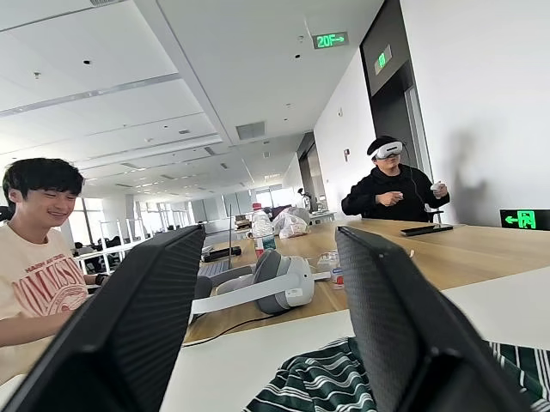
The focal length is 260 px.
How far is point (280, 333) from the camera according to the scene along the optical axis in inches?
16.08

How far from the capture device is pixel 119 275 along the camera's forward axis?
2.44 inches

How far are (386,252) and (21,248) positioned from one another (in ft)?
3.368

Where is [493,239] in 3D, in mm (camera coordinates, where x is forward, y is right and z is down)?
(693, 577, 53)

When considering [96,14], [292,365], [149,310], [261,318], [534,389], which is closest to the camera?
[149,310]

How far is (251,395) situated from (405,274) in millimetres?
287

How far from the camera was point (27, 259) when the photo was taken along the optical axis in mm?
745

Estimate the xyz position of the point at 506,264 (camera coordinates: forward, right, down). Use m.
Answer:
(0.505, 0.446, 0.087)

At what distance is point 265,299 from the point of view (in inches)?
18.14

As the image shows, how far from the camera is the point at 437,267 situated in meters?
0.578

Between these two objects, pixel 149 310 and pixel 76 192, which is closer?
pixel 149 310

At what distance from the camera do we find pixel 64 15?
1673 mm

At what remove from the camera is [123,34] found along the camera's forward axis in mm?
1934

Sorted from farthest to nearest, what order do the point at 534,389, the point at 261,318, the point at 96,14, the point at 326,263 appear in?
the point at 96,14, the point at 326,263, the point at 261,318, the point at 534,389

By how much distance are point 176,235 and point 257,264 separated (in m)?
0.481

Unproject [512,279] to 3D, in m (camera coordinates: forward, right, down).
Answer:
(0.429, 0.390, 0.099)

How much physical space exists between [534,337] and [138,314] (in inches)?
15.53

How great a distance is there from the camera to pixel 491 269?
0.500 meters

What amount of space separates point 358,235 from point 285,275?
392mm

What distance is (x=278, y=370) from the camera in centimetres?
30.6

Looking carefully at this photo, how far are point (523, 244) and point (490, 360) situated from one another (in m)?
0.777

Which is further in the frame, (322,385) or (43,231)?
(43,231)
